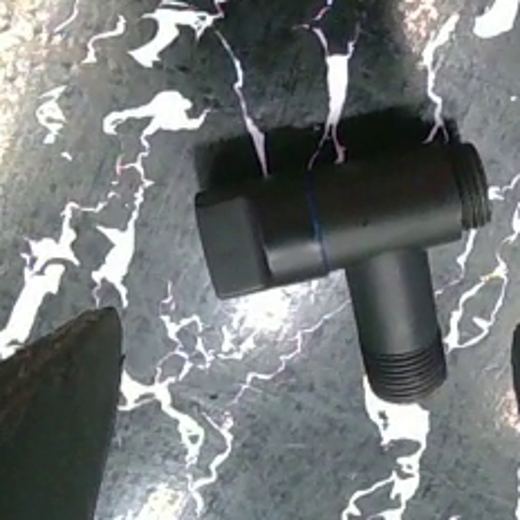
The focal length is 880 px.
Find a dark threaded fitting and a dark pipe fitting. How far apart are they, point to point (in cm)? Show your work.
Dark threaded fitting: pixel (469, 171), depth ≈ 19.2 cm
Dark pipe fitting: pixel (370, 220), depth ≈ 19.1 cm
Difference across the image ≈ 2.4 cm
Depth difference = 19.2 - 19.1 = 0.1 cm
Straight-line distance = sqrt(difference across the image^2 + depth difference^2) = sqrt(2.4^2 + 0.1^2) = 2.4 cm
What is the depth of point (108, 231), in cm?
21.1
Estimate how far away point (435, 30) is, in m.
0.197
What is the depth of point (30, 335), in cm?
22.1
